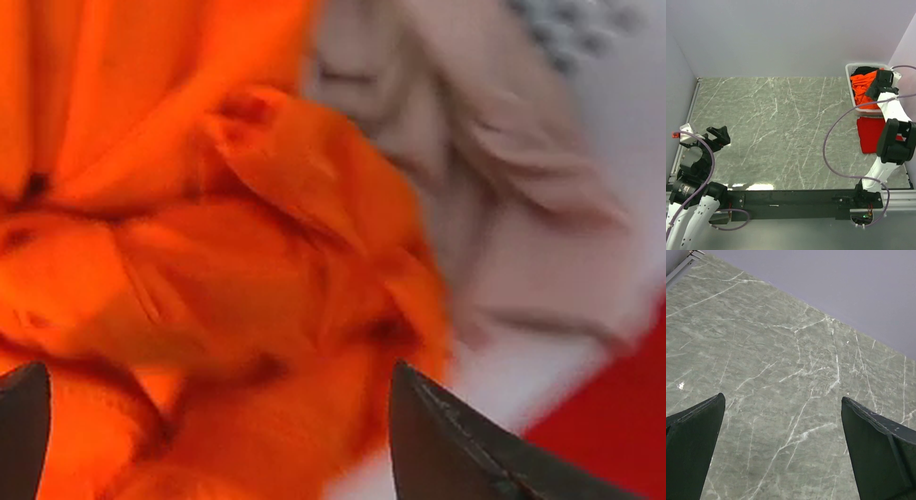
How far would my fingertips travel in a straight line to get to the pale beige cloth at (472, 126)? Tell me briefly.
Measured from the fingertips, the pale beige cloth at (472, 126) is 10.8 cm away.
